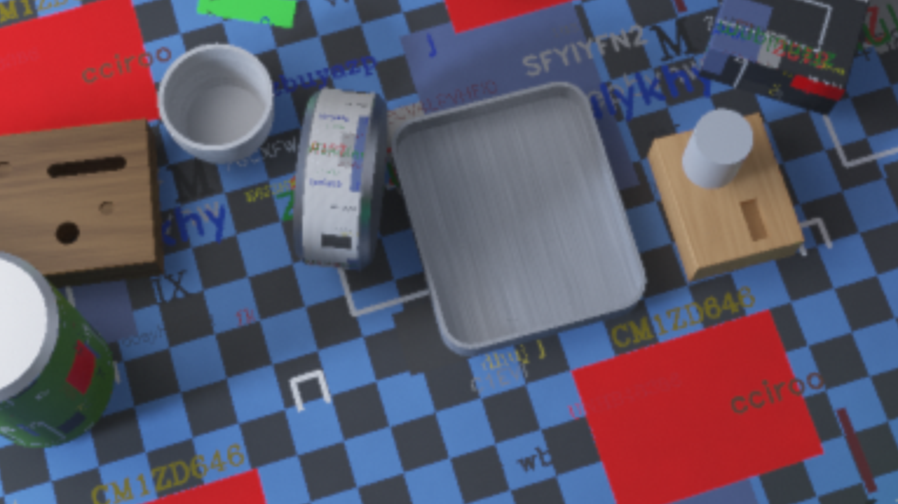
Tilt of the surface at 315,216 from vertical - 46°
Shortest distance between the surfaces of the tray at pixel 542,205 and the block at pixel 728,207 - 23 mm
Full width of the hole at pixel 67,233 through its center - 12 mm
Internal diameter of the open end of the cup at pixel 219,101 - 51 mm
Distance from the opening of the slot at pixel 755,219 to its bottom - 6 mm
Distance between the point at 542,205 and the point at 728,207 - 92 mm
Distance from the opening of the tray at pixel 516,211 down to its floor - 16 mm
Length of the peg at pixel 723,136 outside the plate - 38 mm
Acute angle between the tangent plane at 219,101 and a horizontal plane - 1°
